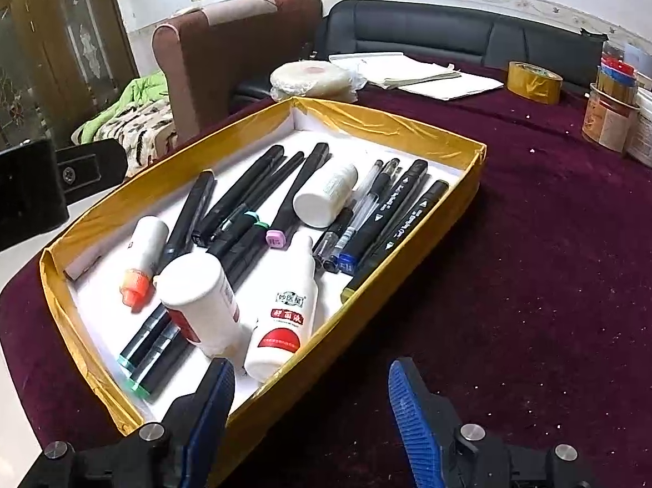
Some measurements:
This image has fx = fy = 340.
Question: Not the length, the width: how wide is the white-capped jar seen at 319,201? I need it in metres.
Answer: I'd put it at 0.031 metres.

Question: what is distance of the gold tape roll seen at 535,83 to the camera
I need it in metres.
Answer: I'd say 0.411 metres.

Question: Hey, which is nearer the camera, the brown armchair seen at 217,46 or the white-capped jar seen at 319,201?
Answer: It's the white-capped jar.

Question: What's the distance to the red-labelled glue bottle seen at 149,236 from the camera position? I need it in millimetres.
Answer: I'd estimate 230 millimetres.

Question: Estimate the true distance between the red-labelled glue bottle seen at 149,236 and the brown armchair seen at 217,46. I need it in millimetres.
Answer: Around 1291 millimetres, point to point.

